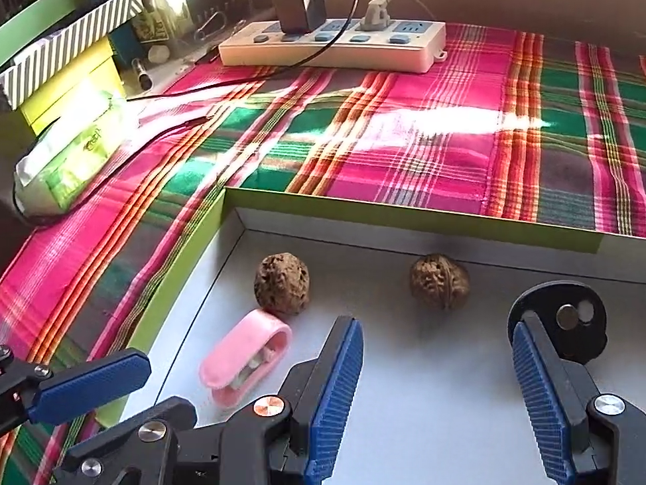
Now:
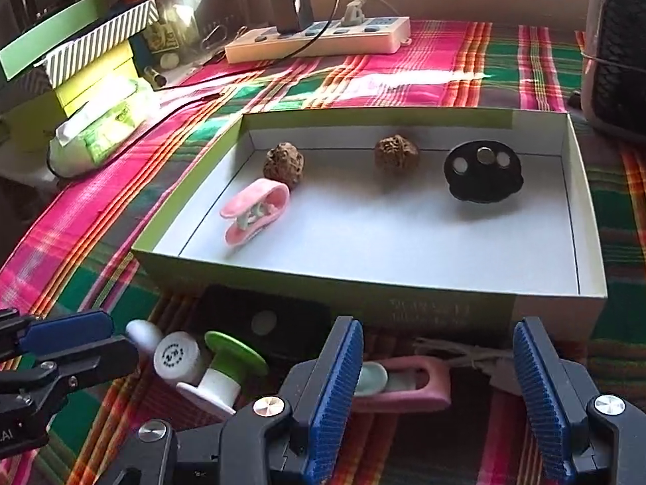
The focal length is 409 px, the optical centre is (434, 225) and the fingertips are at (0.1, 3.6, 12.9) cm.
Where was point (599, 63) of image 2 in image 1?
out of view
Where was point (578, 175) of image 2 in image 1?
out of view
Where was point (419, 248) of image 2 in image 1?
[471, 444]
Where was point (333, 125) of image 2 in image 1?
[350, 220]
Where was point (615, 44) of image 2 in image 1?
out of view
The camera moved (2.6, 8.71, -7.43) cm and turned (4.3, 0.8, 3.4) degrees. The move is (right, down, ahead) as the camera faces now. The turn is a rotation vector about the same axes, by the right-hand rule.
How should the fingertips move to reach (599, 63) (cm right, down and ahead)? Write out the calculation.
In image 1: out of view, so can't triangulate
Depth ≈ 25.4 cm
Right of the camera ≈ 11.6 cm
Down from the camera ≈ -11.3 cm
From the fingertips = (right, down, depth) - fingertips = (11.6, -11.3, 25.4) - (0.1, 3.6, 12.9) = (11.5, -14.9, 12.5) cm
Between the fingers? no
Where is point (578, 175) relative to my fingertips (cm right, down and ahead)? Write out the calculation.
In image 1: out of view, so can't triangulate
Depth ≈ 21.3 cm
Right of the camera ≈ 7.9 cm
Down from the camera ≈ -2.7 cm
From the fingertips = (right, down, depth) - fingertips = (7.9, -2.7, 21.3) - (0.1, 3.6, 12.9) = (7.8, -6.3, 8.4) cm
Between the fingers? no
